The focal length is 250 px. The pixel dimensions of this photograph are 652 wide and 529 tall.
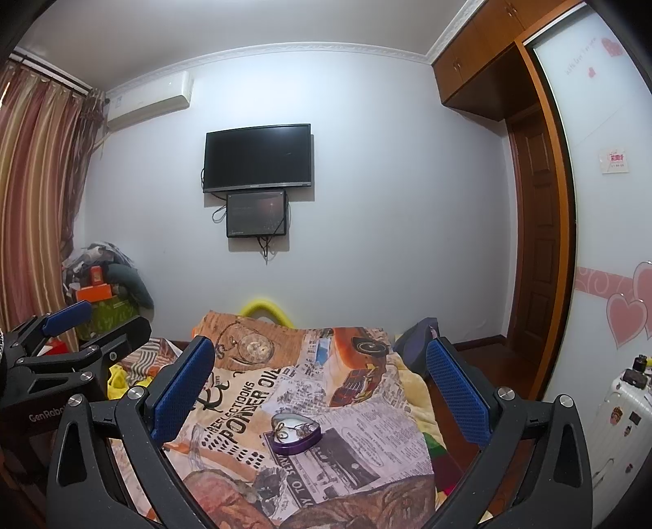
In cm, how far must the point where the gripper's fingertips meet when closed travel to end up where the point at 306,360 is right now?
76.5

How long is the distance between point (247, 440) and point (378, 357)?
0.552m

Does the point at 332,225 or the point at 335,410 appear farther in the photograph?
the point at 332,225

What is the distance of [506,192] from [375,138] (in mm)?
1263

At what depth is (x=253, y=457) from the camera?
1.150 ft

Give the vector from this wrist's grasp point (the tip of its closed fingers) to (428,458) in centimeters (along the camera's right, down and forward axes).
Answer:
(19.7, 30.5, 19.4)

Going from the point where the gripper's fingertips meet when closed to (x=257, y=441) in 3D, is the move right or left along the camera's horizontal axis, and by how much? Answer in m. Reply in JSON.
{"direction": "left", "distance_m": 0.120}

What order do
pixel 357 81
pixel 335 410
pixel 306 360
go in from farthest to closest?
pixel 357 81
pixel 306 360
pixel 335 410

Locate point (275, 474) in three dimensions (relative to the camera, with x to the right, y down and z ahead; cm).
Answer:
(-7.2, 34.5, 31.4)

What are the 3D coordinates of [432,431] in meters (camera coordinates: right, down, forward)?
(0.252, 0.357, 0.425)

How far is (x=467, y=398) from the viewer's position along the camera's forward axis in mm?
74

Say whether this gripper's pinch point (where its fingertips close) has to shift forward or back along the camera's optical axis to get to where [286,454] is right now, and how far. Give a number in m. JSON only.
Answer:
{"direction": "forward", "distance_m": 0.237}

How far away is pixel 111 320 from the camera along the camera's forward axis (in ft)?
4.139

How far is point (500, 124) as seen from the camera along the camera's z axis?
60.49 inches

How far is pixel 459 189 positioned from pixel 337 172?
0.951 metres

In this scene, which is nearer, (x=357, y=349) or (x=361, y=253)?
(x=357, y=349)

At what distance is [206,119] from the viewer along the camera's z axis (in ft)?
4.897

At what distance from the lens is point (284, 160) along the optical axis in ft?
4.923

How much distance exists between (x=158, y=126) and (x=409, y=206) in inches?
80.34

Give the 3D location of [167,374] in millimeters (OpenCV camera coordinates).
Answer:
(-60, 42, 81)

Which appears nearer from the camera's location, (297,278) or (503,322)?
(297,278)

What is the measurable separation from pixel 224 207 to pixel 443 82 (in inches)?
76.84

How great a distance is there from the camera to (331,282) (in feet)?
5.533

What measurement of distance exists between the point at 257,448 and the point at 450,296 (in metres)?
1.785

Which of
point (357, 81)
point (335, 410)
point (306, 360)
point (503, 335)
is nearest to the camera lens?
point (335, 410)

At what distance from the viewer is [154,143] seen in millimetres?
1486

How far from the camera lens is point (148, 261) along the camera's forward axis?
160.0 cm
